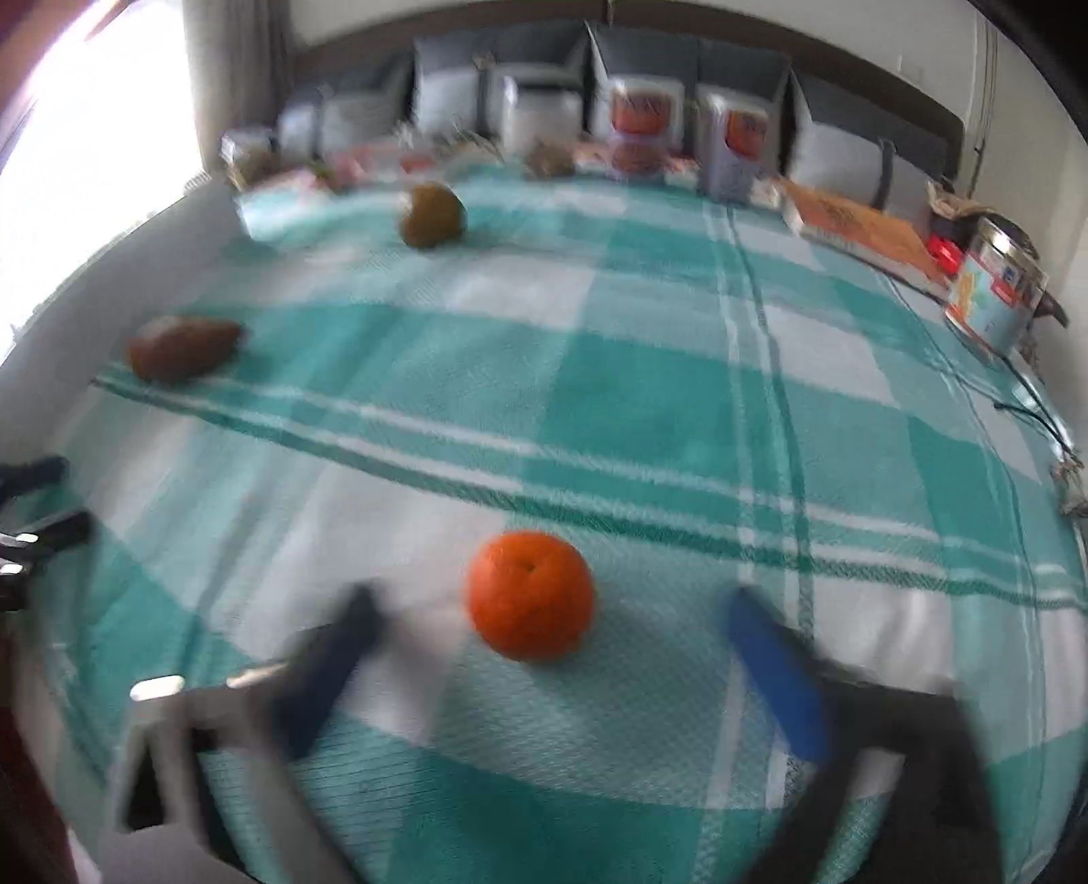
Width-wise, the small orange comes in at 1.2 in.
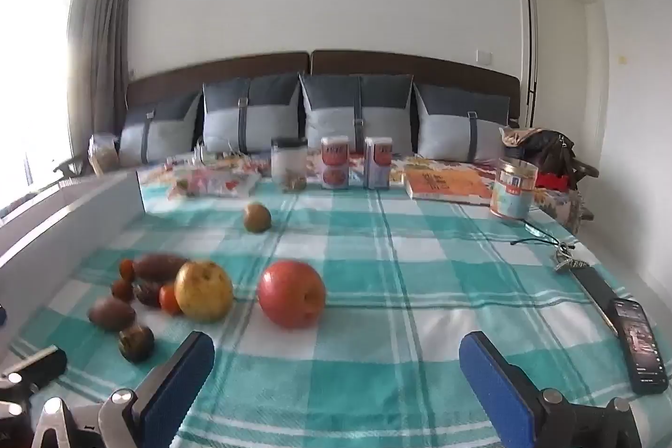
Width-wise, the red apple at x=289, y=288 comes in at 2.6 in.
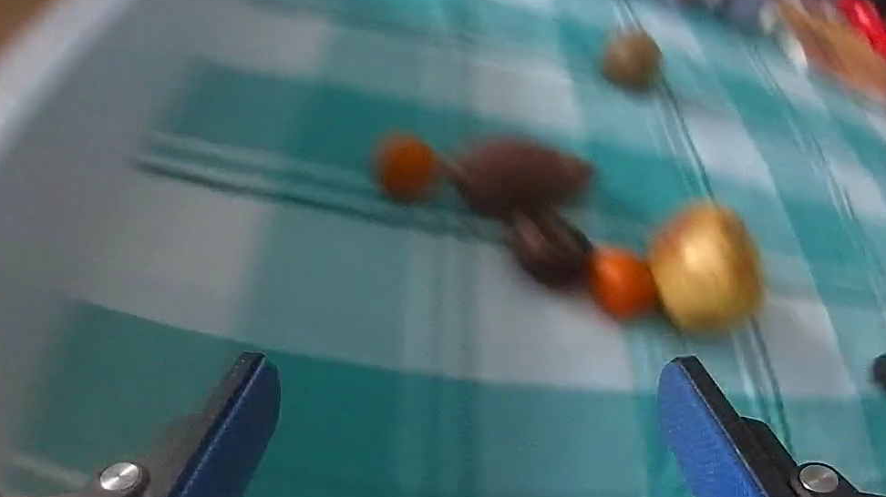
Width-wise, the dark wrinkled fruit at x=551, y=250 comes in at 1.8 in.
